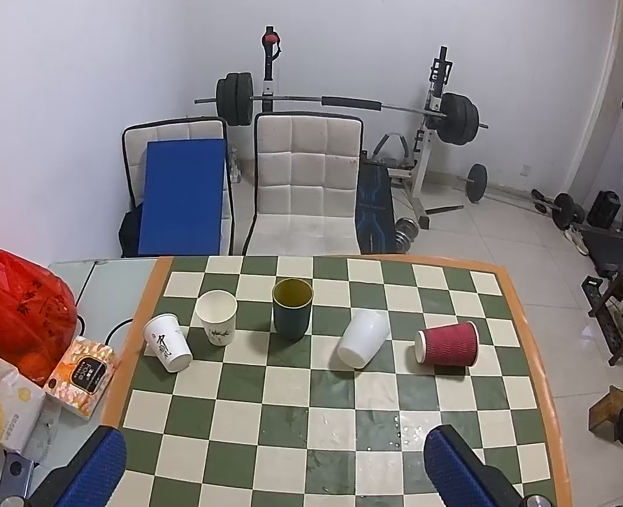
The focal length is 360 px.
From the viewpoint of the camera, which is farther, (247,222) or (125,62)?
(247,222)

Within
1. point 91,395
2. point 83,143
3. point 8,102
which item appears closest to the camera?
point 91,395

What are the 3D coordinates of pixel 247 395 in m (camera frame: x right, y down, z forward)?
(-0.110, 0.243, 0.580)

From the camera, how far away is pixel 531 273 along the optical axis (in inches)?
82.01

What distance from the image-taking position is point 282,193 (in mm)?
1463

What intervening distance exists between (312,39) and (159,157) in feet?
4.589

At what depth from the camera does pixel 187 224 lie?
4.078 ft

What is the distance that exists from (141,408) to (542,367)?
2.740ft

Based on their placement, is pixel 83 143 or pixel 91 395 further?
pixel 83 143

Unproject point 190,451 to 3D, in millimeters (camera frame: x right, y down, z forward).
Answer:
(-192, 313, 491)

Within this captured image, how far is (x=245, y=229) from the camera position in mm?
1575

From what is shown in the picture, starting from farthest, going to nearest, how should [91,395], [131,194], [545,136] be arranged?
[545,136] > [131,194] > [91,395]

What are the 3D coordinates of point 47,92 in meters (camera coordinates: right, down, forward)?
(-0.687, -0.482, 0.719)

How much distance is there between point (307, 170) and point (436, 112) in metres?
1.136

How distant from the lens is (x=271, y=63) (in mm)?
1916

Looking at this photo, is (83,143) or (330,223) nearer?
(83,143)

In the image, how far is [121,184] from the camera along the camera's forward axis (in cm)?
126.1

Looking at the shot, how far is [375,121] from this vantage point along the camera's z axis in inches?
94.75

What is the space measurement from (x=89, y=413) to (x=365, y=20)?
7.848 feet

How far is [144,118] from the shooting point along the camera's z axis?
1.429 m

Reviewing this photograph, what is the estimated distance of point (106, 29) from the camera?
0.950 meters

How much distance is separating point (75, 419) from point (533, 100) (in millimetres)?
3131

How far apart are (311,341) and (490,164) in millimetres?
2605
